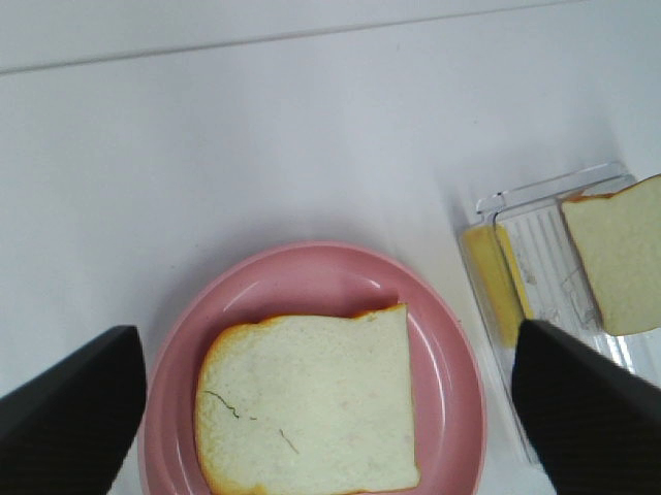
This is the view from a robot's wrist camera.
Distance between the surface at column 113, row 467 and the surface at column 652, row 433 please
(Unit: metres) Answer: 0.098m
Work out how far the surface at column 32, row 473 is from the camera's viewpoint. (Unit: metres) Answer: 0.077m
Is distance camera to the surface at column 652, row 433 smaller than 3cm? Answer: no
